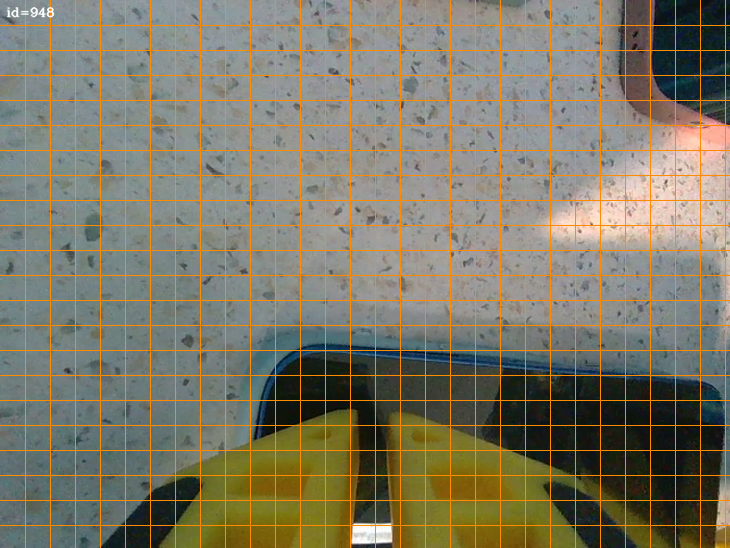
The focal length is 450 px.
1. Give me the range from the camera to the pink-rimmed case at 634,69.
About 153 mm from the camera.
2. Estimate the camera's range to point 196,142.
Maybe 97 mm.
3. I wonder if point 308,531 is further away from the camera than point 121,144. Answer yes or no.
No.
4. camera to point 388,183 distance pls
It's roughly 116 mm from the lens.
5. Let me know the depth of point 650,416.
Close to 134 mm.
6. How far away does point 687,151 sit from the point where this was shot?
That's 173 mm.
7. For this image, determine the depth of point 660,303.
I'd say 162 mm.
